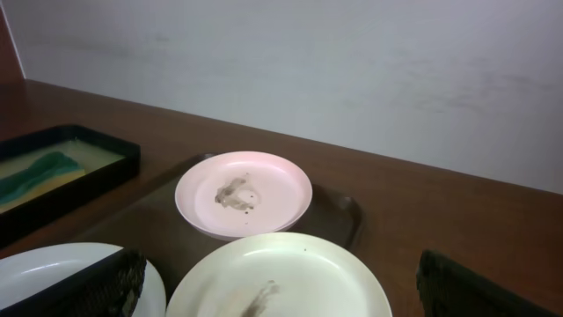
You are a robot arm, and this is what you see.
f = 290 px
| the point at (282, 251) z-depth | 0.322 meters |
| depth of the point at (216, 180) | 0.444 meters |
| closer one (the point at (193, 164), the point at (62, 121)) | the point at (193, 164) |
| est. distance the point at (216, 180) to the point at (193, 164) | 0.085 meters |
